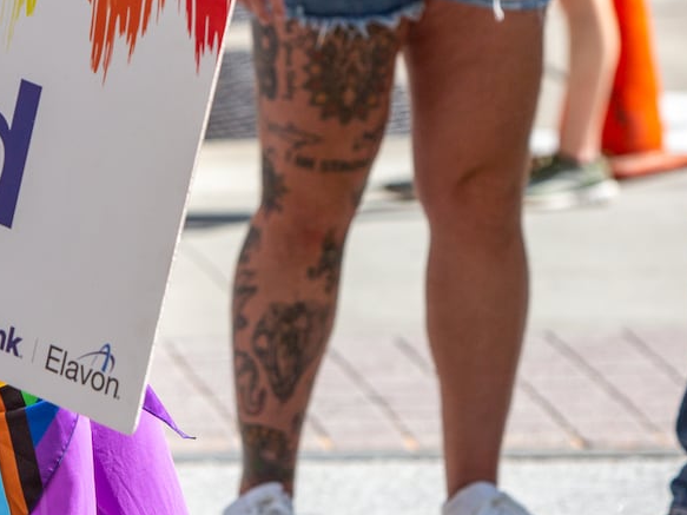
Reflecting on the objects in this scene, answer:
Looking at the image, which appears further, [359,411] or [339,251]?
[359,411]

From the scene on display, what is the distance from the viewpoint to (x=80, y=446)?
234 inches

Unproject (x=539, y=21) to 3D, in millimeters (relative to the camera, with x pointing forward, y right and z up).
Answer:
(8746, 345, 416)

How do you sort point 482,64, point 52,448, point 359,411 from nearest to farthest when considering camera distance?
point 52,448, point 482,64, point 359,411

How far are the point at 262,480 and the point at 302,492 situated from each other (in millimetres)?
1341

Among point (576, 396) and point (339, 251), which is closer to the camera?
point (339, 251)

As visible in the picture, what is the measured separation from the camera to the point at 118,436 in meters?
6.15

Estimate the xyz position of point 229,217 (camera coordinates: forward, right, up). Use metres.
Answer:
(15.19, -0.35, 0.12)

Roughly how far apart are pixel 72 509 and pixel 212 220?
30.2ft

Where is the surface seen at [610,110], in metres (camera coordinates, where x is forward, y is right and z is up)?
(16.68, 0.90, 0.50)

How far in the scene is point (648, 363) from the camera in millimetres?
12138

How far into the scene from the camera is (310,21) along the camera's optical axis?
8631 millimetres

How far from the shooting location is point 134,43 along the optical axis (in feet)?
18.4

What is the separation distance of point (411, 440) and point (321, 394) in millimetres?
689

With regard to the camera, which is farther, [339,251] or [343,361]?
[343,361]

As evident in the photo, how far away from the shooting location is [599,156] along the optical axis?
1601 centimetres

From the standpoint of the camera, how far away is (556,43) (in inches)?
832

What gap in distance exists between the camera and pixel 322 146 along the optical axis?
8.71 meters

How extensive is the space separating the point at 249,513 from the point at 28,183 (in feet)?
10.9

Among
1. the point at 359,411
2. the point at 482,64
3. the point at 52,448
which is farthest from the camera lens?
the point at 359,411

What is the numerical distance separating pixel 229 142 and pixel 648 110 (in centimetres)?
173

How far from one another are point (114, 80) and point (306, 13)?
3.02 meters

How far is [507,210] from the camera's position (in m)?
8.87
